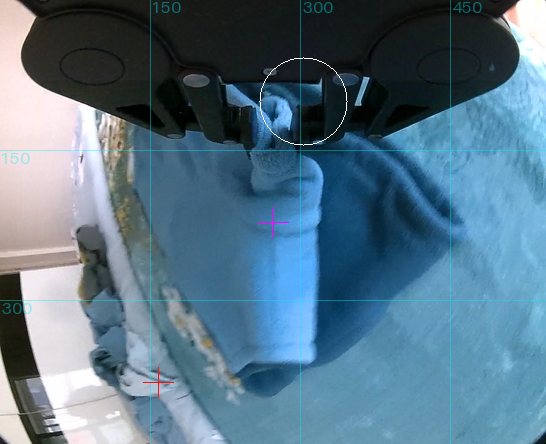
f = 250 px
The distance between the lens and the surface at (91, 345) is one thousand two hundred fifty millimetres.
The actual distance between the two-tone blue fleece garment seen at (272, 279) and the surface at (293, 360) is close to sixty millimetres.
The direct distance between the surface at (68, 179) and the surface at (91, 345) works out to one thousand seven hundred seventy-seven millimetres.
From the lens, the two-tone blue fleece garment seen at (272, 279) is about one hundred sixty-one millimetres away.
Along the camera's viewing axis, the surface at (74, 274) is one thousand five hundred four millimetres out.
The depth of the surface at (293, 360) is one hundred fifty-four millimetres.
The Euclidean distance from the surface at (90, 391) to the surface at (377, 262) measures one thousand eight hundred forty-one millimetres.
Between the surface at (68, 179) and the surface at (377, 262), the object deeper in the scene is the surface at (68, 179).
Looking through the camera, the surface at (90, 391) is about one thousand fourteen millimetres away.
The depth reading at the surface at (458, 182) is one hundred twenty-five millimetres.
